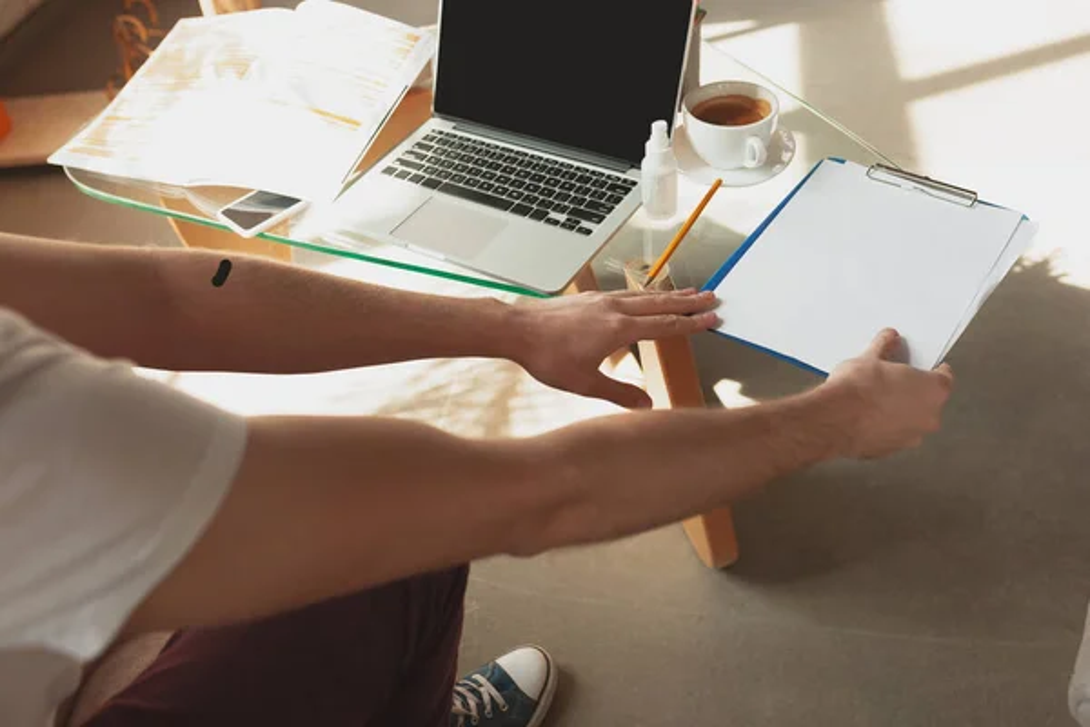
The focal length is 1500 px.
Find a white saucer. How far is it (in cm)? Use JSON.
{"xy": [733, 175], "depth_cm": 155.6}
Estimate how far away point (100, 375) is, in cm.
103.1
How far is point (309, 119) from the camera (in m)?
1.644
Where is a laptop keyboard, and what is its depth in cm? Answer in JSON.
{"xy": [513, 180], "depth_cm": 157.4}
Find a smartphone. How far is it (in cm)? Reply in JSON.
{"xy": [258, 211], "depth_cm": 157.5}
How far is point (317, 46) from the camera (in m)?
1.719
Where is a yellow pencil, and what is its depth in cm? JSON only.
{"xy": [682, 235], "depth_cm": 148.9}
